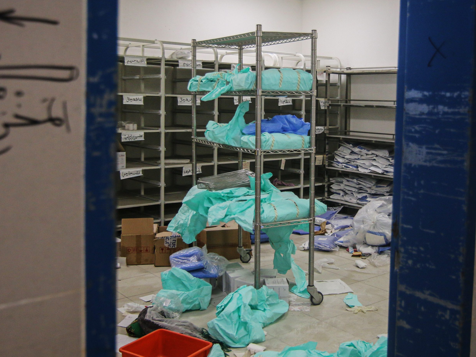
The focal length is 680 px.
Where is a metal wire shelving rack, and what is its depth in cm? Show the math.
Position in the image: (259, 152)
Edges: (252, 32), (312, 304)
Size in the image = sqrt((312 - 252)^2 + (304 - 32)^2) = 279 px
Actual size ≈ 191.2 cm
Depth = focal length * actual size / size in the image = 680 * 191.2 / 279 = 466.0 cm
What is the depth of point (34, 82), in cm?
157.3
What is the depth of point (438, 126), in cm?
214.8
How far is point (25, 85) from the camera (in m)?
1.57
